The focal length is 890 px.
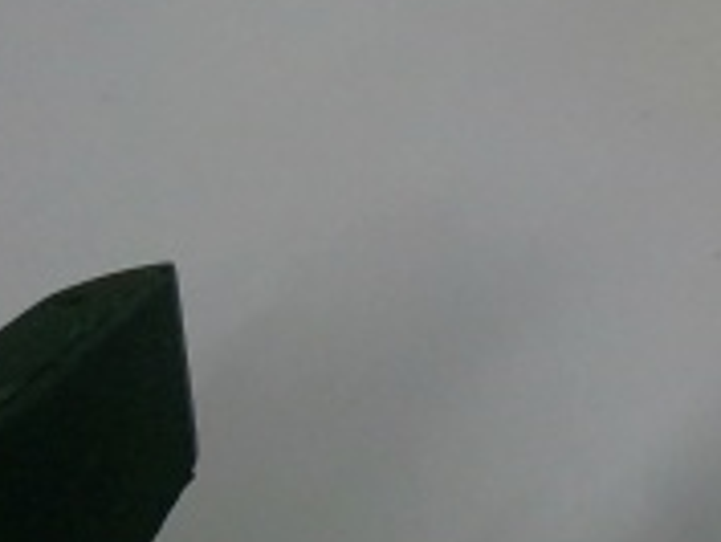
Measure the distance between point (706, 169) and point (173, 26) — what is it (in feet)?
0.448

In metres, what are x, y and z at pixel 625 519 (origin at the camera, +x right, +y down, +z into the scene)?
(0.046, 0.044, 0.151)

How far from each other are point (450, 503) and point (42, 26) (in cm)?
15.4

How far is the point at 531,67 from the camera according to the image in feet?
0.730

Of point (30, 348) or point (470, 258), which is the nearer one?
point (30, 348)

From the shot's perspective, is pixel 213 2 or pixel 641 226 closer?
pixel 641 226

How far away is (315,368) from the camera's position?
17.1 centimetres

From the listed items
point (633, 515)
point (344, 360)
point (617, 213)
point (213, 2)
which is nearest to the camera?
point (633, 515)

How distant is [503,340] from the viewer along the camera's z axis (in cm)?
17.4

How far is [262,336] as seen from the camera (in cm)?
17.6

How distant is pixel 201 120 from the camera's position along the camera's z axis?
21.1cm

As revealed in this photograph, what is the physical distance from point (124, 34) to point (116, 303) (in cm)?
16.1

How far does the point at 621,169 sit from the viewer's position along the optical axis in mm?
201

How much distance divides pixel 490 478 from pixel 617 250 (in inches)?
2.37

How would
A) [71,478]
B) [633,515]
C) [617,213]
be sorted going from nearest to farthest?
[71,478] < [633,515] < [617,213]

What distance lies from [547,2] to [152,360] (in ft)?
0.615

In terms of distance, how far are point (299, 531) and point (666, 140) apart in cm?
12.5

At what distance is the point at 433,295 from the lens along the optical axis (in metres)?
0.181

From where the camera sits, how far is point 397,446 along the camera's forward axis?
161mm

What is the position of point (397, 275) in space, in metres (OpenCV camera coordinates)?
(0.008, 0.001, 0.184)

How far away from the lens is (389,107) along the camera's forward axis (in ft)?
0.700

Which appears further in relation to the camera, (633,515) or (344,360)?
(344,360)

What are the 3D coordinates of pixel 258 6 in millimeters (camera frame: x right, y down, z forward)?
(-25, -69, 236)
